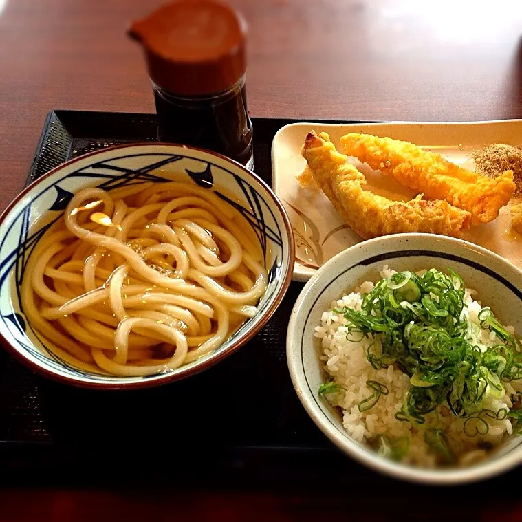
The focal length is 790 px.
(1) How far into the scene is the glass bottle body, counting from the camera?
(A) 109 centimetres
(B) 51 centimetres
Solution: (B)
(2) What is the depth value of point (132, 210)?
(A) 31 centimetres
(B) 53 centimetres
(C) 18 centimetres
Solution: (B)
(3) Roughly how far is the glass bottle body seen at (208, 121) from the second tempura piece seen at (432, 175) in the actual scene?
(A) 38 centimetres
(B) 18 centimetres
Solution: (B)
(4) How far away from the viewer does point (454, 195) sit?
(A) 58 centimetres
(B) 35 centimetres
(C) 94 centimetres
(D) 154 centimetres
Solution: (A)
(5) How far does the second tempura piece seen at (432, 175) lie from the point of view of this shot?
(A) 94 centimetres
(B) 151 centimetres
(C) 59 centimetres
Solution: (C)
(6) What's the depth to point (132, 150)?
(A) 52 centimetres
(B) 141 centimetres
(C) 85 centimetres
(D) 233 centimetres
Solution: (A)
